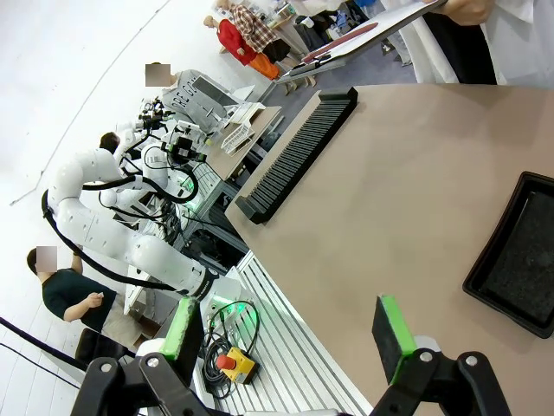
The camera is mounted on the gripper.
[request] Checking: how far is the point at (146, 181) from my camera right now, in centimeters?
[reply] 104.5cm
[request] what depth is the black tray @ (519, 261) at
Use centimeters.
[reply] 30.0cm
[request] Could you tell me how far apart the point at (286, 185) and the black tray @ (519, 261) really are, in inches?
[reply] 24.7in
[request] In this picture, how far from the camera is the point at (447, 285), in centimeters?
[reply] 37.6cm
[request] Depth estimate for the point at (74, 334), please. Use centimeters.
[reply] 261.9cm
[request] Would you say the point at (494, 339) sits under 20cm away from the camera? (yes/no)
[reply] No
